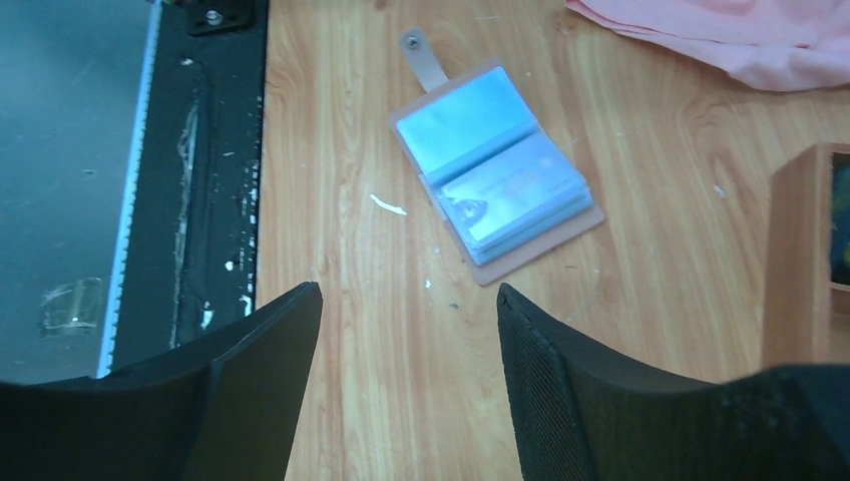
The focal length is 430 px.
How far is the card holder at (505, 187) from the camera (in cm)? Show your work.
Real span ≈ 20.0 cm
Edge pixels: (417, 29), (542, 252)
Span in the image = √((542 - 417)² + (252 - 29)²) = 256 px
Distance = focal length × real span / span in the image = 430 × 20.0 / 256 = 33.6 cm
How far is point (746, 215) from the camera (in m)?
0.296
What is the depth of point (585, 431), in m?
0.068
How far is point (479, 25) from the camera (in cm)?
38.2
